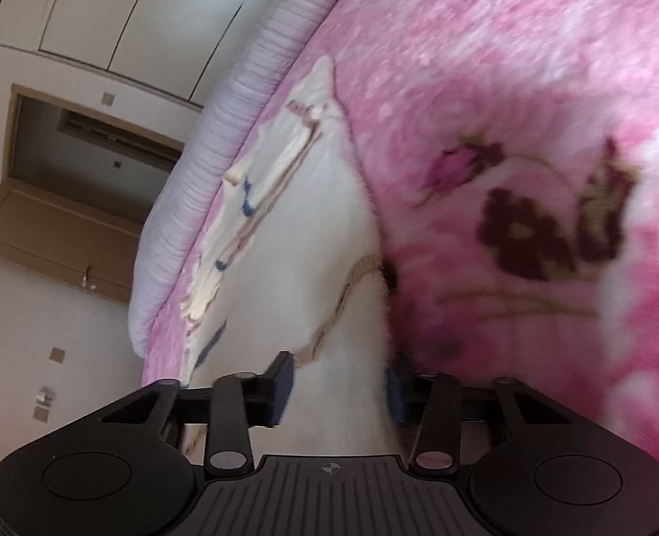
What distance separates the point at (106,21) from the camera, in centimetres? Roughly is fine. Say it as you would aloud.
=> One hundred forty-four centimetres.
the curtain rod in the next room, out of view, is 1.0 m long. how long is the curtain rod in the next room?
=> 1.0 m
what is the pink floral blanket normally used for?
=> it's normally used to cover a bed and keep someone warm.
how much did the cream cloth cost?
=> i can't tell its price from a photo.
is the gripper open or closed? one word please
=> open
